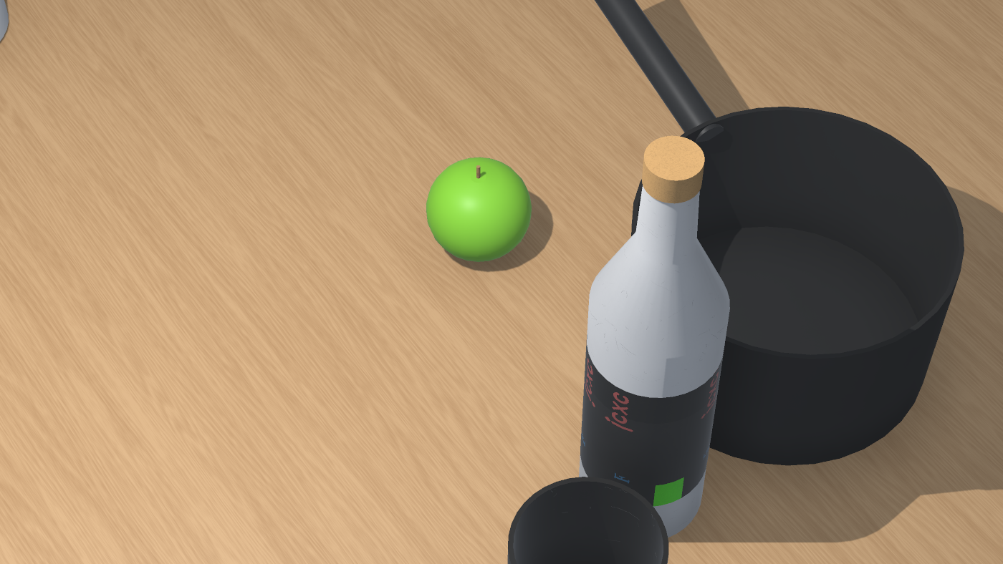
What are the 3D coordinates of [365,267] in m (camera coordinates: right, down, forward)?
(-0.091, -0.010, 1.310)

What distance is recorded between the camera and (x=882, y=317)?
1.278 meters

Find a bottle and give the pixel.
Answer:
(656,345)

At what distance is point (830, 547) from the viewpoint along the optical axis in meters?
1.174

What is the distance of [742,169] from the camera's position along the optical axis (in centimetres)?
128.1

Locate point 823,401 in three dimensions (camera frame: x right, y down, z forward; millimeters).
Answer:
(190, 70, 1155)

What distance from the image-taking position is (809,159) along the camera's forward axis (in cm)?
127.4

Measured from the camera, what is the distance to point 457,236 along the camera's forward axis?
1273 millimetres

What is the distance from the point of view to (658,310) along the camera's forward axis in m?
1.018

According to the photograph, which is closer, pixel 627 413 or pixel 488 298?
pixel 627 413

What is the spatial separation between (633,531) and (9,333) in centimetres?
44.1

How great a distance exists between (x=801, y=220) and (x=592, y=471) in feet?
0.897

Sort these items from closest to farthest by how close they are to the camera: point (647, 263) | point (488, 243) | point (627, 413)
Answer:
point (647, 263)
point (627, 413)
point (488, 243)

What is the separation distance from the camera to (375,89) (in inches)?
55.67

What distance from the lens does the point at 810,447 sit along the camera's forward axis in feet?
3.924

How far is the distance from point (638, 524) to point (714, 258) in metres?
0.263

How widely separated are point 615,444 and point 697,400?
60 millimetres

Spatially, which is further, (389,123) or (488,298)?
(389,123)
